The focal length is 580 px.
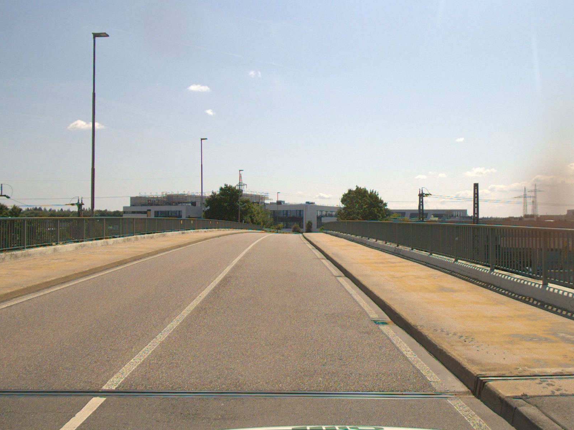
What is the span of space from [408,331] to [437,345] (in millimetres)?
1138

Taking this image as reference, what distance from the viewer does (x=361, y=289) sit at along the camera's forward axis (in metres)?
11.9

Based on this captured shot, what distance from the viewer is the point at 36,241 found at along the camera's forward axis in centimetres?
1795

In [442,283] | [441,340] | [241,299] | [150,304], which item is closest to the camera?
[441,340]

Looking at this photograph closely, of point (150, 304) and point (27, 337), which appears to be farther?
point (150, 304)

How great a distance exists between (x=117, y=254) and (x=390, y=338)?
13569mm

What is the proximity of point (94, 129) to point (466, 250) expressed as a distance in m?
16.6

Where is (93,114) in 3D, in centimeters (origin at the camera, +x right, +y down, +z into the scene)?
(-799, -395, 2421)

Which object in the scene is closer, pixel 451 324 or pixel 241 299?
pixel 451 324

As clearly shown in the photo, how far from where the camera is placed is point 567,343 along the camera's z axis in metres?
6.21

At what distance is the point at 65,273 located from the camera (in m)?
12.9

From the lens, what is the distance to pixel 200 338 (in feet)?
23.5

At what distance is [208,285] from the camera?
12.5 m

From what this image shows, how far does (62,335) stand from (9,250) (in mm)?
10320

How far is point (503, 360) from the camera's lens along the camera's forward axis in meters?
5.54

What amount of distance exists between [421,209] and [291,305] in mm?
64328

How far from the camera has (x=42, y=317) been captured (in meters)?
8.56

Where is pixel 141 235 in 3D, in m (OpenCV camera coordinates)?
(-7.56, 1.01, 30.39)

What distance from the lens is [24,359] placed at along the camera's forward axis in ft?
19.9

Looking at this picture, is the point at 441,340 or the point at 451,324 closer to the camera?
the point at 441,340

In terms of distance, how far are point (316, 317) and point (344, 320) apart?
0.45m

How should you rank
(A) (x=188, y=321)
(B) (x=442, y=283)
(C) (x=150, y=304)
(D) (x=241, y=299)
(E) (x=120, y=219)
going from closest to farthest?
(A) (x=188, y=321)
(C) (x=150, y=304)
(D) (x=241, y=299)
(B) (x=442, y=283)
(E) (x=120, y=219)

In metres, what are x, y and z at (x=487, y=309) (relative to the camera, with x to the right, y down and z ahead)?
(3.01, 1.35, 8.60)
